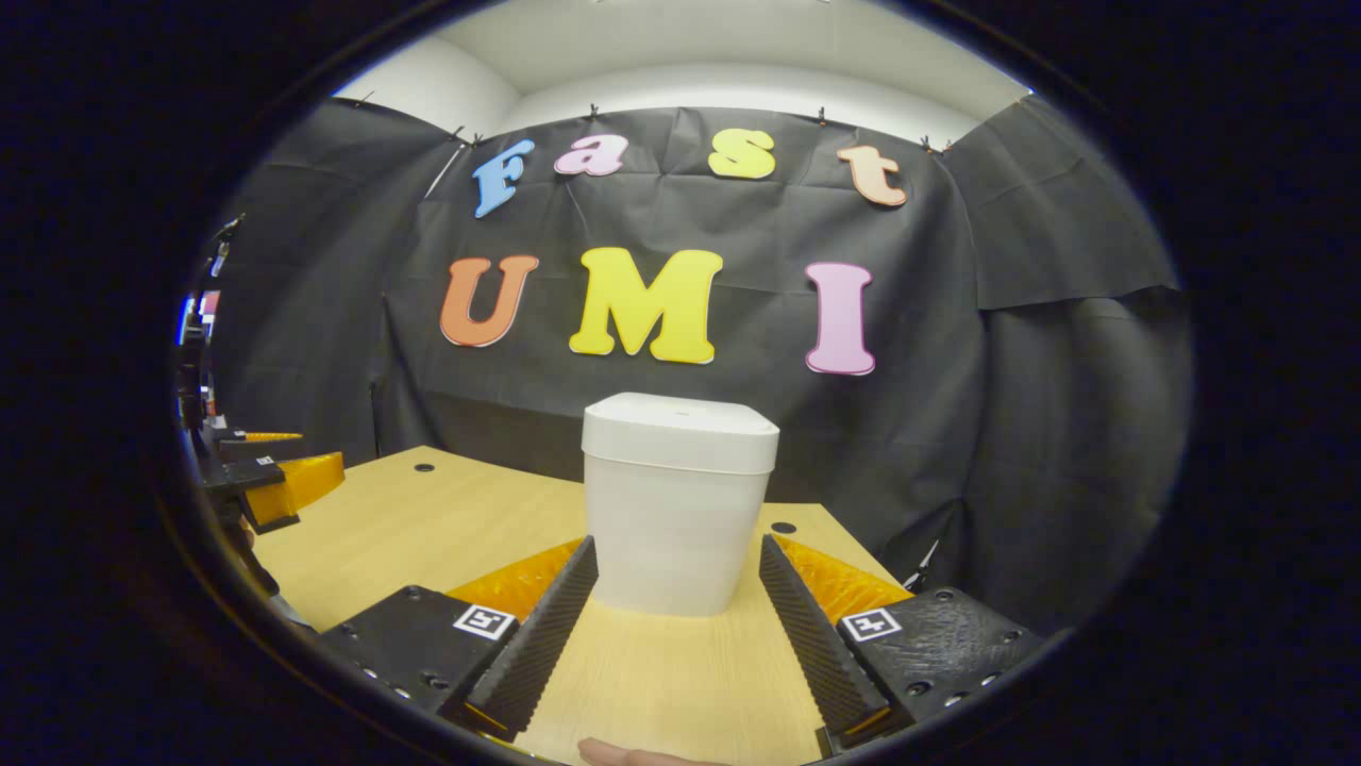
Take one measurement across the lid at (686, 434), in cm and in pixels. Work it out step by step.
Real size: about 19.0 cm
Opposite edges: (584, 423), (776, 444)
Size in the image = sqrt((776 - 584)^2 + (444 - 423)^2) = 193 px
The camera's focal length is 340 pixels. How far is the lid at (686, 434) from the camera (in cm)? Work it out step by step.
Depth = focal length * real size / size in the image = 340 * 19.0 / 193 = 33.5 cm
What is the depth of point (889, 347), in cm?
70.7
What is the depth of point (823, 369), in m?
0.72
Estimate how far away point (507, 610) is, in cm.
7.5
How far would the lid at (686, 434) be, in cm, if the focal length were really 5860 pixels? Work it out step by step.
Depth = focal length * real size / size in the image = 5860 * 19.0 / 193 = 576.9 cm
